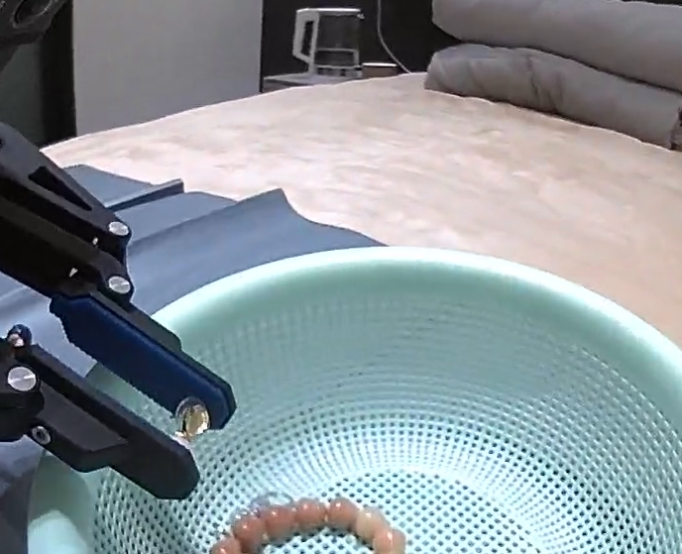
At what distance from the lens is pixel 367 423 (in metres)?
0.243

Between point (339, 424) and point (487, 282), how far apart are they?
0.267 feet

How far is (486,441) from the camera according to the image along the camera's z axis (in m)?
0.233

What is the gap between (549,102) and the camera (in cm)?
122.9

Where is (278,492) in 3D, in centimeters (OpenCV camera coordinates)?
(-2.5, 8.1, 22.1)

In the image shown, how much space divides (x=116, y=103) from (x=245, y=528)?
6.617ft

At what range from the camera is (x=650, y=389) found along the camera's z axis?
182 millimetres

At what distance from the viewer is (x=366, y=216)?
1.645ft

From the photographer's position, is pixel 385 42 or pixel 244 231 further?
pixel 385 42

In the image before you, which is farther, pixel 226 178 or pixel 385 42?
pixel 385 42

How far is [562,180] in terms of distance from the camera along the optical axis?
0.693 metres

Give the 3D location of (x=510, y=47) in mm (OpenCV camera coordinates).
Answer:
(359, -537, 1280)

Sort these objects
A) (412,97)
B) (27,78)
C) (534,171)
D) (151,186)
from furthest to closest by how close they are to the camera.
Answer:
(27,78)
(412,97)
(534,171)
(151,186)

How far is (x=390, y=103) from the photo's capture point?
1135 millimetres

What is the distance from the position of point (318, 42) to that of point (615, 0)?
897 mm

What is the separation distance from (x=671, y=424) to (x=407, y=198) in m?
0.406

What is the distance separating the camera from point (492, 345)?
0.763ft

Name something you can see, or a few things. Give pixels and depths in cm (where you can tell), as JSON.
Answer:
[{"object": "peach bead bracelet", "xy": [295, 519]}, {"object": "pearl earring", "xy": [193, 417], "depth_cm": 15.2}]
